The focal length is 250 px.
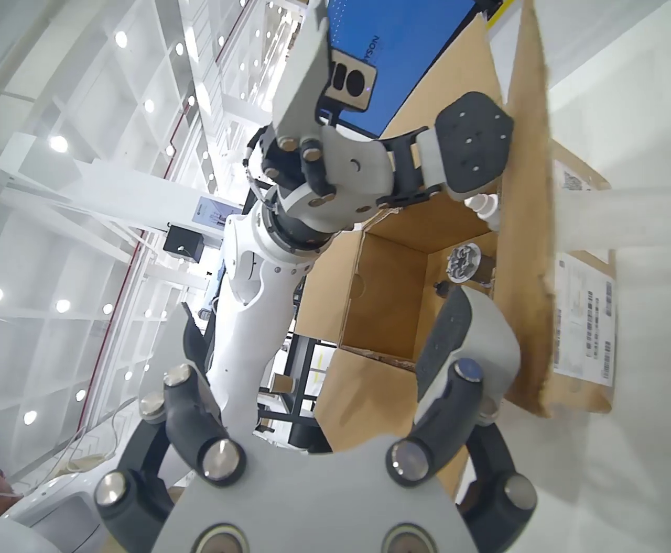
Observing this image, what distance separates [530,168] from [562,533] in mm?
333

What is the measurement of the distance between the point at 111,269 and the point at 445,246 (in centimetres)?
579.1

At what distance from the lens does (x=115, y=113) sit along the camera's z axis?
3.370 metres

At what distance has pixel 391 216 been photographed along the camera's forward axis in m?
0.414

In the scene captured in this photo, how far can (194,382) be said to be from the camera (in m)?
0.077

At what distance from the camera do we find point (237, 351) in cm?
29.0

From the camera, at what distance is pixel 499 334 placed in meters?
0.078

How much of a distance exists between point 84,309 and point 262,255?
5.619m

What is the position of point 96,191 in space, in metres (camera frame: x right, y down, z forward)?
(-3.104, -1.227, 3.224)

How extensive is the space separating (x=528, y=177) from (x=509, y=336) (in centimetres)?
8.9

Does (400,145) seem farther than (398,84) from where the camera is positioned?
No

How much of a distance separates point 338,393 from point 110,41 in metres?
4.868

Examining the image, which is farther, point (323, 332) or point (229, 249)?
point (323, 332)

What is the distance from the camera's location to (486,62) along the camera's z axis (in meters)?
0.212

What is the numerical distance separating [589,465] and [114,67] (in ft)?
17.122

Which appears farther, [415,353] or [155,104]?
[155,104]

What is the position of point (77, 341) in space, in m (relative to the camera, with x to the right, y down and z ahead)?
(-4.218, 0.997, 4.091)

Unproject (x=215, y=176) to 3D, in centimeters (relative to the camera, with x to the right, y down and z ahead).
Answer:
(-247.9, -232.3, 549.1)

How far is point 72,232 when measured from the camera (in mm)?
3456

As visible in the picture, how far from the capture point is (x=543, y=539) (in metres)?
0.222

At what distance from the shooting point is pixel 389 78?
83.44 inches

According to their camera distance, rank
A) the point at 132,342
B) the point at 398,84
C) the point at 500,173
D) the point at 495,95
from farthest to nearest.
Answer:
the point at 132,342 > the point at 398,84 > the point at 495,95 > the point at 500,173

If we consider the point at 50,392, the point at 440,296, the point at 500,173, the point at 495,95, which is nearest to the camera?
the point at 500,173
